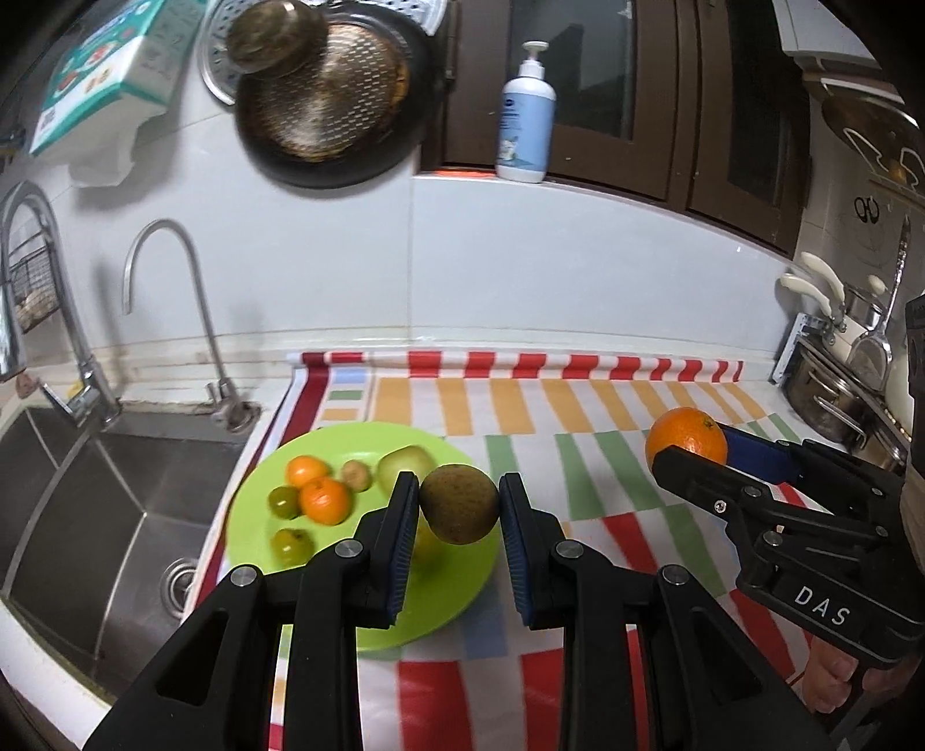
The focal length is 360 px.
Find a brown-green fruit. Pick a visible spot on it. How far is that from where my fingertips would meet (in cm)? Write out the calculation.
Where the fingertips would meet: pixel (457, 485), depth ≈ 13.1 cm
Brown-green fruit: pixel (459, 502), depth ≈ 10.8 cm
Ahead = object depth - fingertip depth = 10.8 - 13.1 = -2.3 cm
Right of the fingertips ≈ 0.0 cm
Down from the fingertips ≈ 0.0 cm
Total distance = sqrt(ahead^2 + right^2 + down^2) = sqrt((-2.3)^2 + 0.0^2 + 0.0^2) = 2.3 cm
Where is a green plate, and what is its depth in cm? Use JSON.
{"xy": [249, 520], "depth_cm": 24.1}
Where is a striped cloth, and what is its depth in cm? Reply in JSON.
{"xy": [578, 416], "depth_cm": 40.9}
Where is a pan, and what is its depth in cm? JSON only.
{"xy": [329, 110], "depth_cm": 24.1}
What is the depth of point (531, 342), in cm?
46.5
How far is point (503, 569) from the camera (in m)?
0.246
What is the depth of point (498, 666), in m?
0.182
